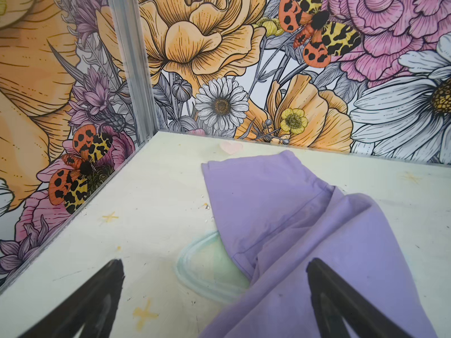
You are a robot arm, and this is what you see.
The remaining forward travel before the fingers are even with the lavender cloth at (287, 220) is 14.1 cm.
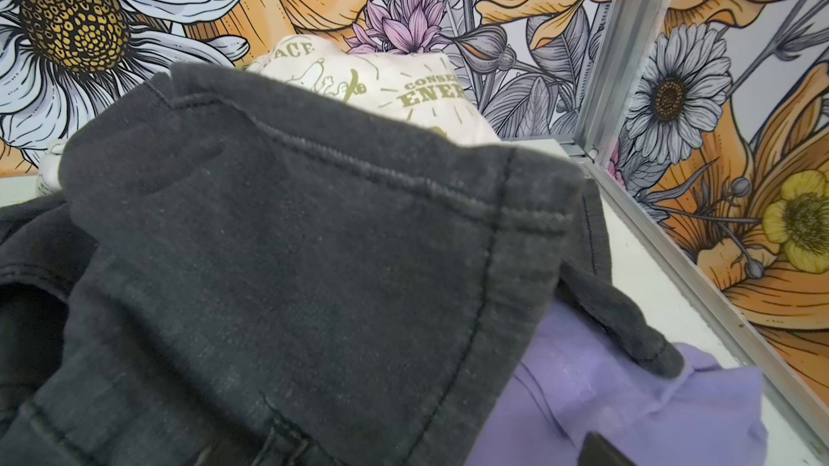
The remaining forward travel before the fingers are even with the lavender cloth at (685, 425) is 4.2 cm.
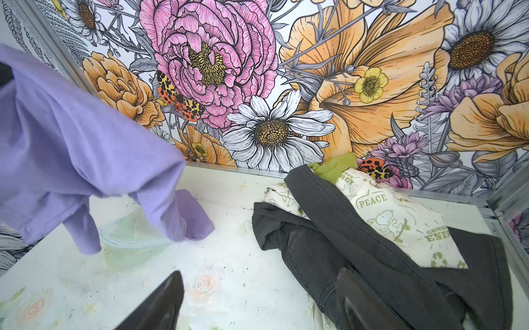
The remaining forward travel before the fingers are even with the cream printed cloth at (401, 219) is 19.2 cm.
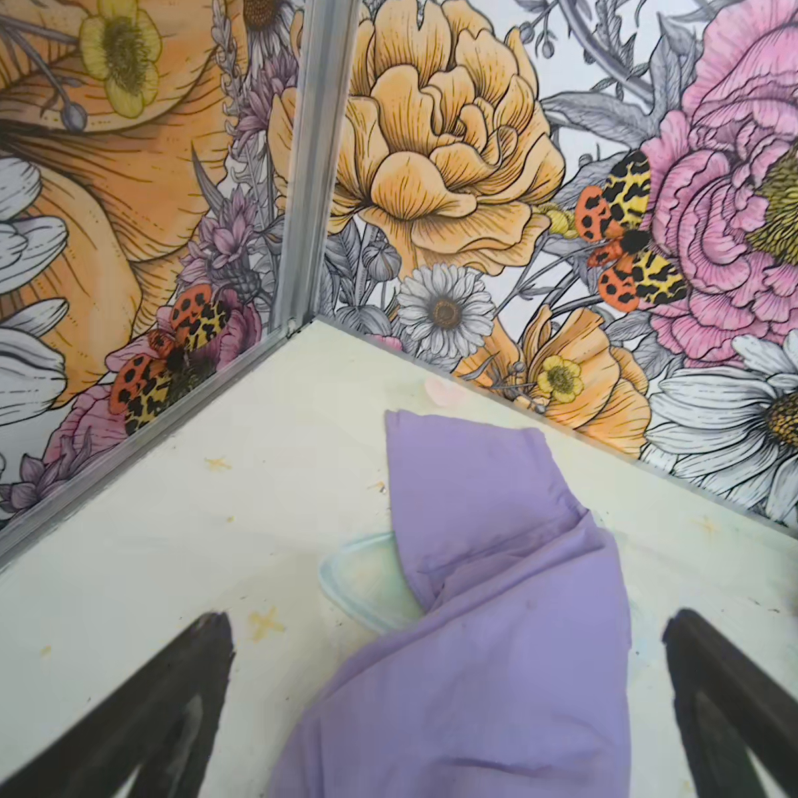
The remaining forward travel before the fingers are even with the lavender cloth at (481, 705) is 8.5 cm.
